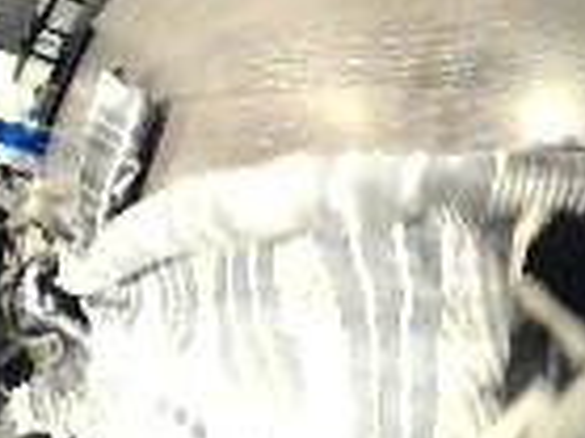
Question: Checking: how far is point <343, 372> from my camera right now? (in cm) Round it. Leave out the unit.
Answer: 11

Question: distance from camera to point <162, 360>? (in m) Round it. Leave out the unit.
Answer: 0.17

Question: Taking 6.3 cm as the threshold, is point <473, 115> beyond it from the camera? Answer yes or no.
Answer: yes

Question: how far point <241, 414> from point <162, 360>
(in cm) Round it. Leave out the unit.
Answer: 7

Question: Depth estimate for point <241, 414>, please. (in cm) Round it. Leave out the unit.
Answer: 13

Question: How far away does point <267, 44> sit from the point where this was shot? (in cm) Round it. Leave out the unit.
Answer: 20

